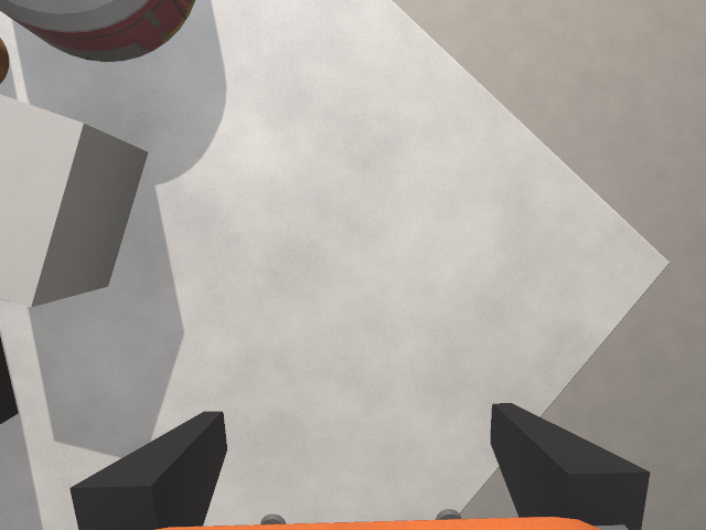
The block located at (61, 203): less than 20 centimeters from camera? Answer yes or no. Answer: yes
Pixel (559, 48) is how far from the camera? I need it in cm. Answer: about 92.7 centimeters
What distance separates pixel (559, 48) from the block located at (61, 203)? I need it in cm. Answer: about 110.9 centimeters
Not the pixel distance, the real one: how far is pixel (212, 364) from pixel (380, 148)? I need it in cm. Answer: about 13.4 centimeters
How far away from the viewer does pixel (212, 364) sit? I need it in cm. Answer: about 19.1 centimeters
Is pixel (426, 423) at less than 10 centimeters from the camera? Answer yes or no. Answer: no
From the camera's point of view, is pixel (380, 148) more than 10 centimeters away? Answer yes or no. Answer: yes
Find the depth of pixel (257, 25). I need it in cm. Answer: about 17.9 centimeters
